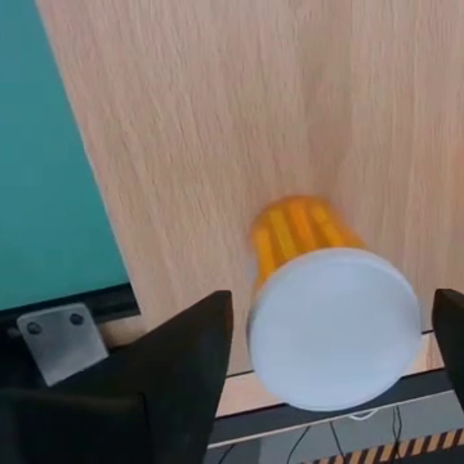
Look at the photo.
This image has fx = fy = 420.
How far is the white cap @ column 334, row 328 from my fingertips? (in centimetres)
roughly 1.2 cm
